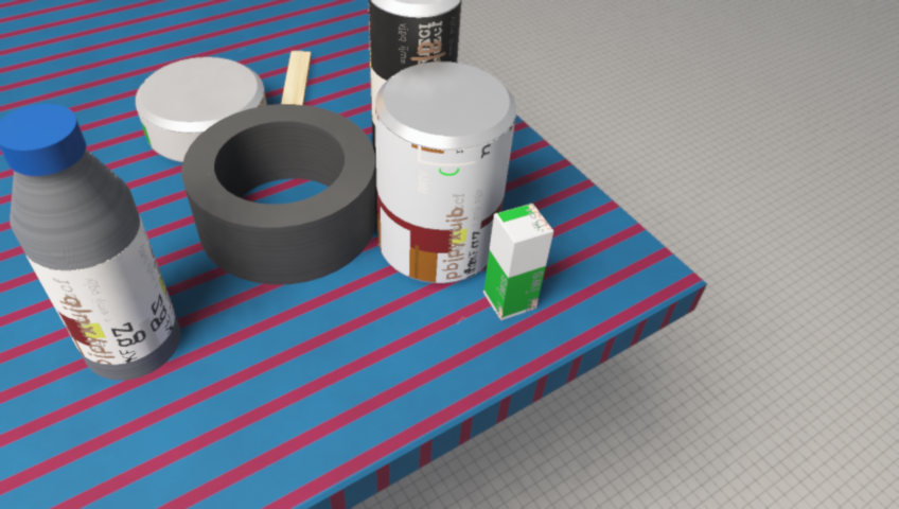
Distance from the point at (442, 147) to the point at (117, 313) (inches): 6.8 inches
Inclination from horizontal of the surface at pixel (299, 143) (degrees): 90°
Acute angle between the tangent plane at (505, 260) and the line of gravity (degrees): 0°
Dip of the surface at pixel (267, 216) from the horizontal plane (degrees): 0°
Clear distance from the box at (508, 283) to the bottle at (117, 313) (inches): 6.8 inches
